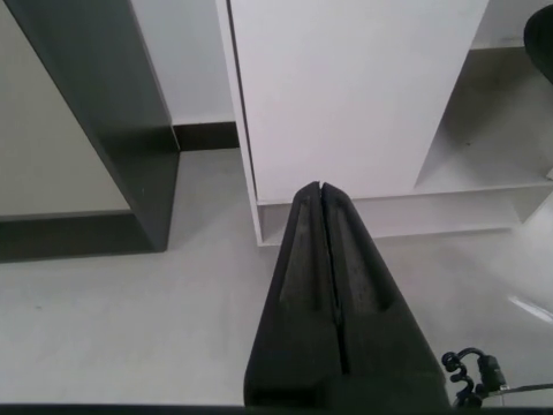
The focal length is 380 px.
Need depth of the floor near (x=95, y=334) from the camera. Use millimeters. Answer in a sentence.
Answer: The distance from the camera to the floor near (x=95, y=334) is 615 mm.
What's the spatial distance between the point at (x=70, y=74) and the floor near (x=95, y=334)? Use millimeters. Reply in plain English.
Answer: Straight-line distance, the point at (x=70, y=74) to the floor near (x=95, y=334): 409 mm.
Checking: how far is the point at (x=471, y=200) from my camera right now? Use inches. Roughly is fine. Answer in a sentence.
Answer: Along the camera's viewing axis, the point at (x=471, y=200) is 27 in out.
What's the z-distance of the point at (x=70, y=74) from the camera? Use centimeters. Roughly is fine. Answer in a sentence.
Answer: Seen from the camera, the point at (x=70, y=74) lies at a depth of 41 cm.
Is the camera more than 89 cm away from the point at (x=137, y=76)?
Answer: No
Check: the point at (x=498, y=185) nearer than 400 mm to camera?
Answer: No
